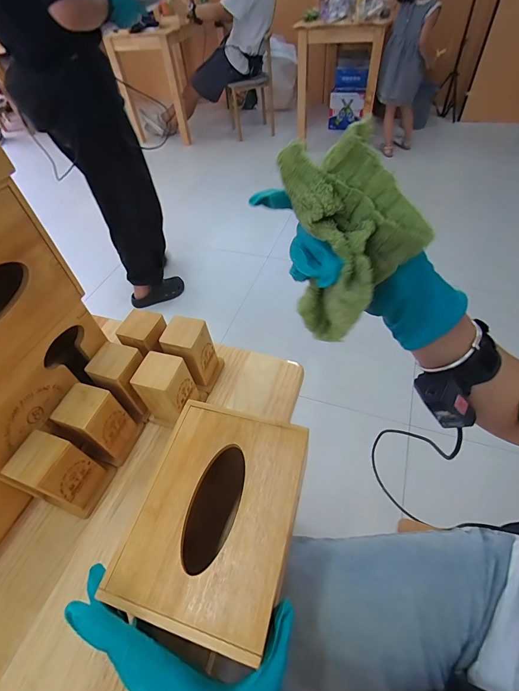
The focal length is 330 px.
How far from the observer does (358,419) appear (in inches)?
46.69

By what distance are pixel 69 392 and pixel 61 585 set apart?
0.575 ft

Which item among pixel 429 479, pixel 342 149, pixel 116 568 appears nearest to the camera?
pixel 342 149

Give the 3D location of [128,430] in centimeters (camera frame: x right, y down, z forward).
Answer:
(-14.8, 9.6, 37.7)

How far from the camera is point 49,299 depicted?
0.992 feet

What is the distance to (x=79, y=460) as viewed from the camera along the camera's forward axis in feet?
1.056

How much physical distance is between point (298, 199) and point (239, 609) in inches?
10.84

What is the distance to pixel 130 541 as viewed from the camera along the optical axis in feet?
0.814

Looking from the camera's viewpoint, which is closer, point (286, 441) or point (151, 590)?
point (151, 590)

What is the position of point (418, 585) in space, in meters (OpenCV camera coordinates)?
(0.174, 0.263, 0.367)

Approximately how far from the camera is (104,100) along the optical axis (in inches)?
38.17

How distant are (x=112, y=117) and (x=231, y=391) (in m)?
1.027

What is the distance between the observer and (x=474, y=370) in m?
0.310

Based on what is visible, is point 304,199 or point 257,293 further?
point 257,293

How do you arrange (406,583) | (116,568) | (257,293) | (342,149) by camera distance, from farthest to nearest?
(257,293), (406,583), (116,568), (342,149)

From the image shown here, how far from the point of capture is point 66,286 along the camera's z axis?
0.315 metres

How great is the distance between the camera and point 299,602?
1.179ft

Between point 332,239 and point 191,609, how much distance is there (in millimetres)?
265

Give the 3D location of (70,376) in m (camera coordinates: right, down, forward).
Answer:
(-0.198, 0.032, 0.348)

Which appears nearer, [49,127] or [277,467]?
[277,467]

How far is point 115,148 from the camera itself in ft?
3.460

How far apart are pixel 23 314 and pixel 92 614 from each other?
9.03 inches

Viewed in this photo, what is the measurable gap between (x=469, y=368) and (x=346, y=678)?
33.1 cm
